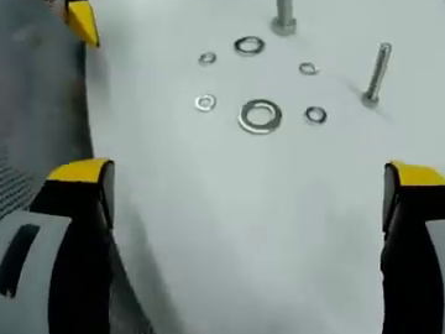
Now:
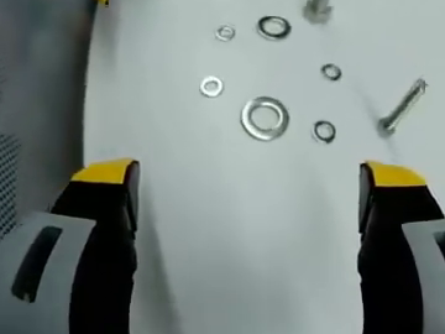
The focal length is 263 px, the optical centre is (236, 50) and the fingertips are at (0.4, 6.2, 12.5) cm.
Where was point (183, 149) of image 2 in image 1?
[190, 157]
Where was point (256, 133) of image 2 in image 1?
[254, 129]
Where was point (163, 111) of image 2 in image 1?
[165, 131]
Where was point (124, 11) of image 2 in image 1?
[111, 57]
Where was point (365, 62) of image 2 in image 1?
[337, 53]
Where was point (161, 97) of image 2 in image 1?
[160, 119]
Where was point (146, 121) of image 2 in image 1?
[150, 142]
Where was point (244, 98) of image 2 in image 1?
[236, 105]
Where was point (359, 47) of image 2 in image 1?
[328, 44]
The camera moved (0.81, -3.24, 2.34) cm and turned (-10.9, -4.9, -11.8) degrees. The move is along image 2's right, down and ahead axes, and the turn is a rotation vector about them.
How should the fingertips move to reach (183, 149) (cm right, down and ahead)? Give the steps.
Match in image 1: (190, 157)
Lens distortion: small
Corrected for the turn = (190, 157) rotated by (10.9, 4.9, 11.8) degrees = (200, 93)
Shift in y = 93 - 149 = -56 px
Pixels from centre = 93 - 50 = 43 px
Depth = (focal length × move down - pixels from centre × move ahead) / shift = (263 × (-3.24) - 43 × 2.34) / (-56) = (-852.12 - 100.62) / (-56) = -952.74 / (-56) = 17.0 cm
Right of the camera ≈ -3.7 cm
Down from the camera ≈ 6.8 cm
Offset = (right, down, depth) - fingertips = (-3.7, 6.8, 17.0) - (0.4, 6.2, 12.5) = (-4.1, 0.6, 4.5) cm
Between the fingers? no
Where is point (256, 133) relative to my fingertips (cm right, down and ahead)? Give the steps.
Match in image 1: (254, 129)
Lens distortion: small
Corrected for the turn = (254, 129) rotated by (10.9, 4.9, 11.8) degrees = (265, 82)
Shift in y = 82 - 133 = -51 px
Pixels from centre = 82 - 50 = 32 px
Depth = (focal length × move down - pixels from centre × move ahead) / shift = (263 × (-3.24) - 32 × 2.34) / (-51) = (-852.12 - 74.88) / (-51) = -927 / (-51) = 18.2 cm
Right of the camera ≈ 1.5 cm
Down from the camera ≈ 5.9 cm
Offset = (right, down, depth) - fingertips = (1.5, 5.9, 18.2) - (0.4, 6.2, 12.5) = (1.1, -0.3, 5.7) cm
Between the fingers? no
